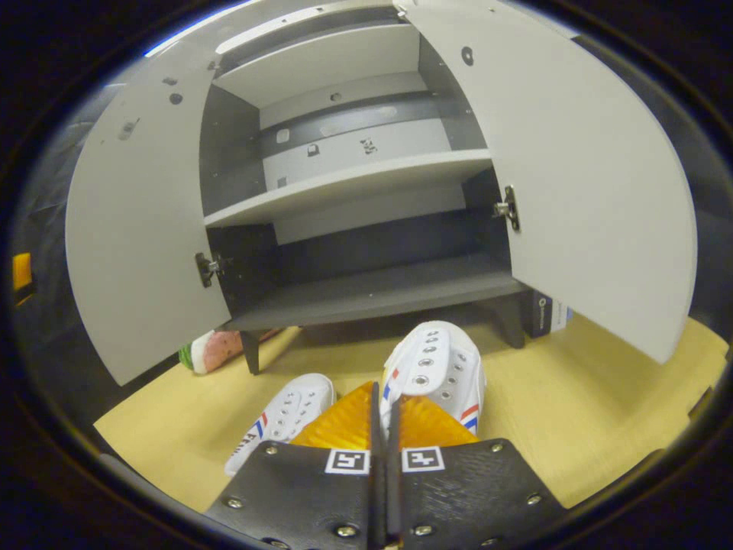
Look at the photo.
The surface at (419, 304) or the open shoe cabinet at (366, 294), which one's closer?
the surface at (419, 304)
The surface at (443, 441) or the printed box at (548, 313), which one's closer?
the surface at (443, 441)
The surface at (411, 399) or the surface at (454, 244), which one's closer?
the surface at (411, 399)
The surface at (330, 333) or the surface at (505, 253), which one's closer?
the surface at (505, 253)
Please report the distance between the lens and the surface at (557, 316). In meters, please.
0.32 m
